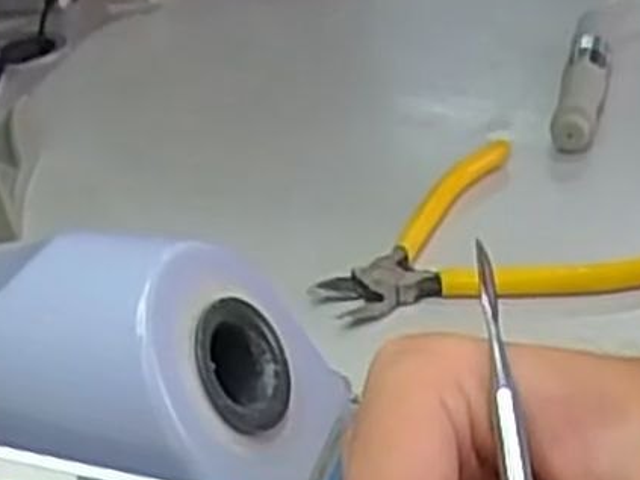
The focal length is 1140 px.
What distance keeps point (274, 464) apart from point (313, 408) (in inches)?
1.30

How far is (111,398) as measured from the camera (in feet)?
1.007

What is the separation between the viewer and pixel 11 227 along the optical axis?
536 millimetres

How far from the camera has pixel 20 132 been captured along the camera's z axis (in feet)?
2.003

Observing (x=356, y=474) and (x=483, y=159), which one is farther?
(x=483, y=159)

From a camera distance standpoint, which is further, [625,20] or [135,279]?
[625,20]

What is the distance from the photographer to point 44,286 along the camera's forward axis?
32.5 centimetres

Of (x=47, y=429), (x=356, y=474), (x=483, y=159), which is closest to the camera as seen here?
(x=356, y=474)

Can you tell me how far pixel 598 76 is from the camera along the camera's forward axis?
605 mm

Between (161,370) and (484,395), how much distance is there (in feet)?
0.386

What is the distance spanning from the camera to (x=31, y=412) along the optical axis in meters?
0.310

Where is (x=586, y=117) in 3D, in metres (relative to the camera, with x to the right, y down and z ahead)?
(0.128, -0.059, 0.562)

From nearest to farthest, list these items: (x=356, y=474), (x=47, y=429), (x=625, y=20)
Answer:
(x=356, y=474) → (x=47, y=429) → (x=625, y=20)

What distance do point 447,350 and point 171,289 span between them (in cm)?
12.4

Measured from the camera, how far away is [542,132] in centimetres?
58.9

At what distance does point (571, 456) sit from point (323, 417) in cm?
15.4

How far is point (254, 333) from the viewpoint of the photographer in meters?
0.339

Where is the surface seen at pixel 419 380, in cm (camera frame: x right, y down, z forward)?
(1.8, 2.6, 21.1)

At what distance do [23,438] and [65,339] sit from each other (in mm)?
29

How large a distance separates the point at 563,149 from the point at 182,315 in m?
0.294

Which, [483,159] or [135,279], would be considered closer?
[135,279]

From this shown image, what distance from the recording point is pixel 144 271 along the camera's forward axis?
0.328 m

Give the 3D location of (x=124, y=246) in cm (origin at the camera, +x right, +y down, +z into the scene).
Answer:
(-5.7, 0.2, 33.2)
